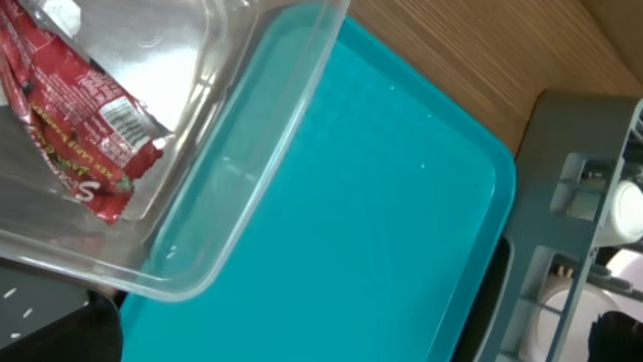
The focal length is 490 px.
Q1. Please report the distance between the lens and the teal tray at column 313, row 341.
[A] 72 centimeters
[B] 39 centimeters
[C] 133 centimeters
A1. [B]

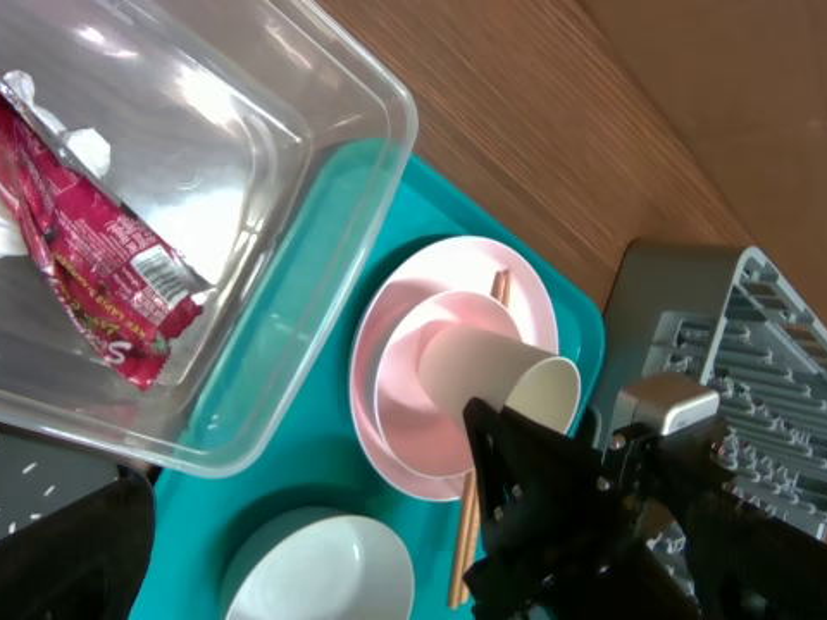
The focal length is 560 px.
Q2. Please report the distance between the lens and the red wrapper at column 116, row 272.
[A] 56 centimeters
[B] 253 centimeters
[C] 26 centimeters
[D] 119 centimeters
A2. [C]

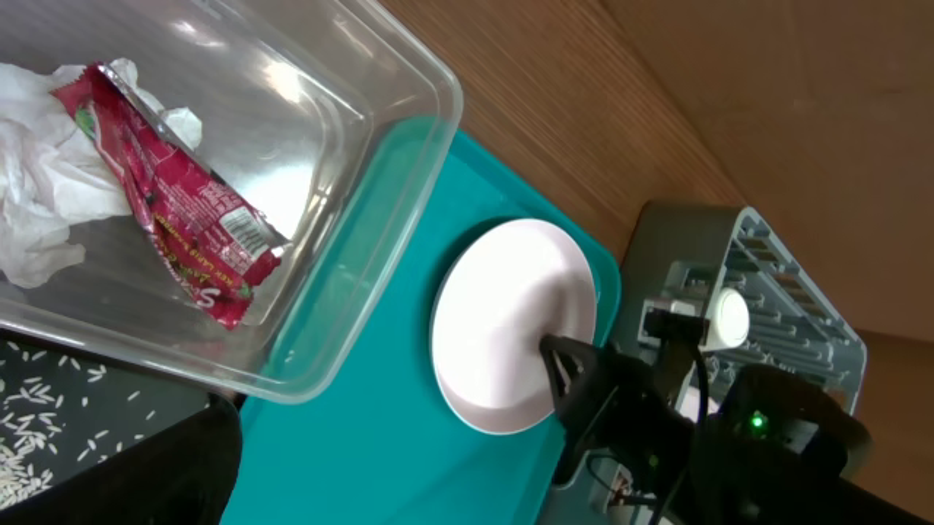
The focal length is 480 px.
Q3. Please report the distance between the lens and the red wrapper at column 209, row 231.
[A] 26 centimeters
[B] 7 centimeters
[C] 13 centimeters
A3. [A]

